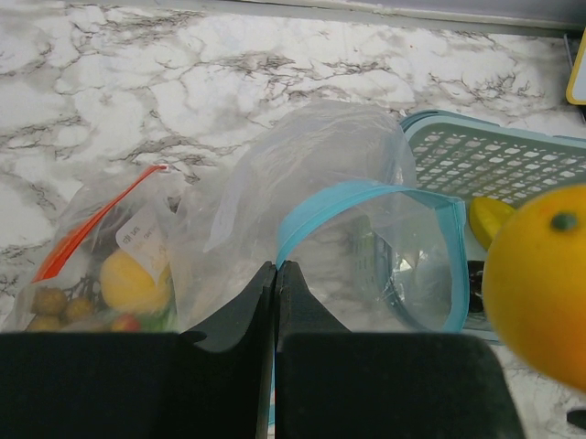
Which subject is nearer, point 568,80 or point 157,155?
point 157,155

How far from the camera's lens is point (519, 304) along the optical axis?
0.127m

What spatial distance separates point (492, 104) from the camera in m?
0.541

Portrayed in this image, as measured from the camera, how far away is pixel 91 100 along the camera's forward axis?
44.1 cm

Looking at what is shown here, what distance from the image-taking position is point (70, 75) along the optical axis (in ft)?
1.451

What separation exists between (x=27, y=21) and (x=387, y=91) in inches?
18.80

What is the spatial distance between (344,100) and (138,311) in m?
0.373

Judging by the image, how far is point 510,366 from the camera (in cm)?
46.7

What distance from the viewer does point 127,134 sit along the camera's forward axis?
0.441 m

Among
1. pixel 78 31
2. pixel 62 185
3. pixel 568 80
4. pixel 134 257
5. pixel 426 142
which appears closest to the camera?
pixel 134 257

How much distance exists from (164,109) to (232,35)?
14.4cm

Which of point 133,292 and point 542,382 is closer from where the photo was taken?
point 133,292

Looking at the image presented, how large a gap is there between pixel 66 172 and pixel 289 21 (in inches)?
14.17

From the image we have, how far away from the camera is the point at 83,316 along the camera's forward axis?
29.4 cm

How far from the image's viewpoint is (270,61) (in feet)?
1.615

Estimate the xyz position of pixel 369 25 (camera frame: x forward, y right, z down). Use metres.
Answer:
(0.532, 0.109, -0.298)

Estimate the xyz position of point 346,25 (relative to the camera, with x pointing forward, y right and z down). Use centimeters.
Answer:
(52.5, 7.4, -29.4)
